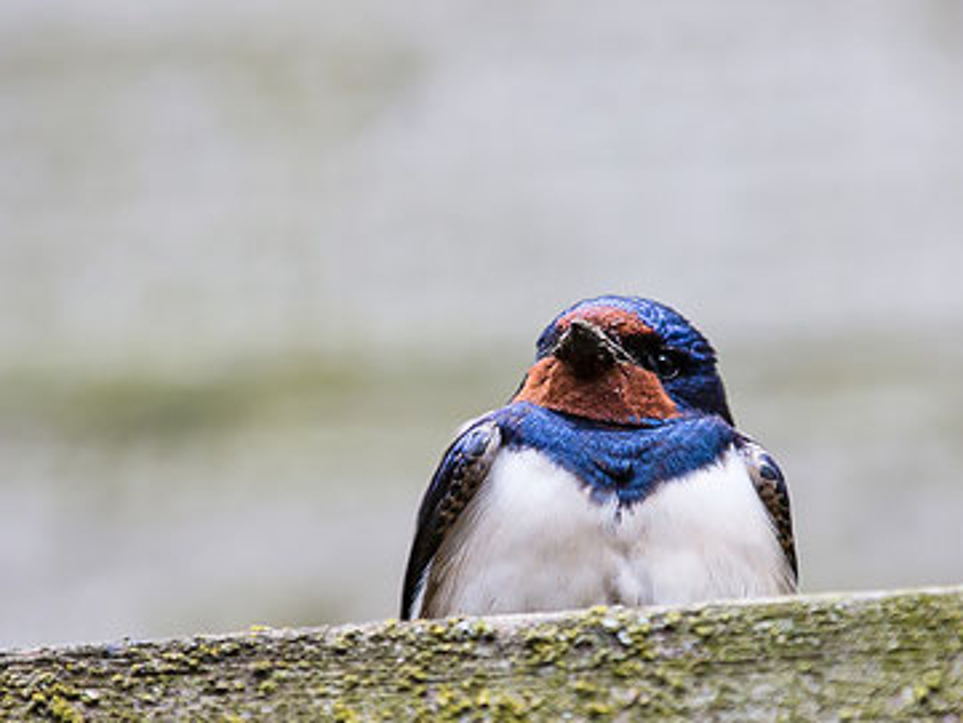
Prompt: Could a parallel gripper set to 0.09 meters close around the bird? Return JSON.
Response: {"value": true}

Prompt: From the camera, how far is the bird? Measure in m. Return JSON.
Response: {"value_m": 0.377}

